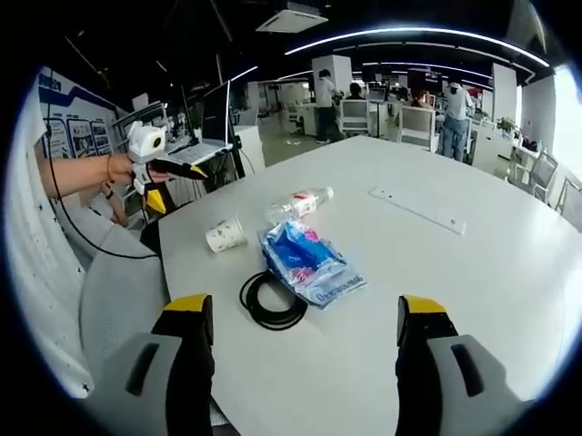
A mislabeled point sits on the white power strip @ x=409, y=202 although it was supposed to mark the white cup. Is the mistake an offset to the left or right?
right

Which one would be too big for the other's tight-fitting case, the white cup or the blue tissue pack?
the blue tissue pack

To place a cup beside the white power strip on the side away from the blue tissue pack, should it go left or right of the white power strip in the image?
right

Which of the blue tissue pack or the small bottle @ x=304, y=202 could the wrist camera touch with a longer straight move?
the small bottle

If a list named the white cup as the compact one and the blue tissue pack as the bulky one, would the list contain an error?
no

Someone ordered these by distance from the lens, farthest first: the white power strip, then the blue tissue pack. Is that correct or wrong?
correct

